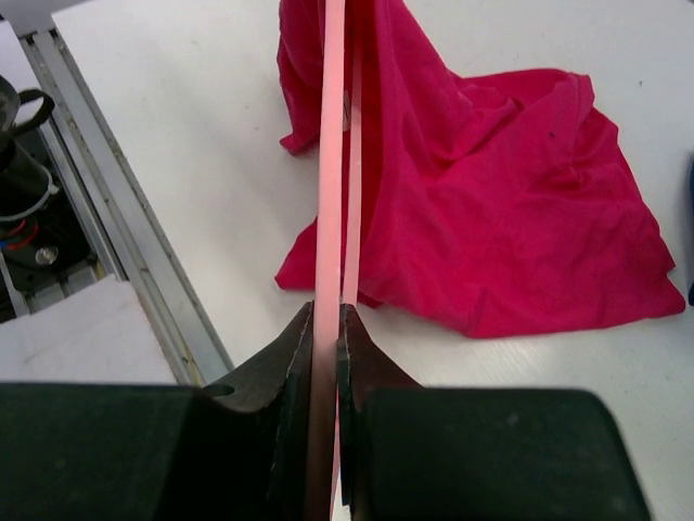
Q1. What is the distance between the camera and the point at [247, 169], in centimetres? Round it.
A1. 43cm

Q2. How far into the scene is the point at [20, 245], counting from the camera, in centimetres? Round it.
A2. 38cm

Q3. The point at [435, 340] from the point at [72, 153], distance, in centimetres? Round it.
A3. 43cm

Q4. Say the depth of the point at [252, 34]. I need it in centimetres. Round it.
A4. 53cm

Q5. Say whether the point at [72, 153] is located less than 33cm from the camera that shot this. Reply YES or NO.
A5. NO

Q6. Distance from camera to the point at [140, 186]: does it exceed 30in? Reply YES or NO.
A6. NO

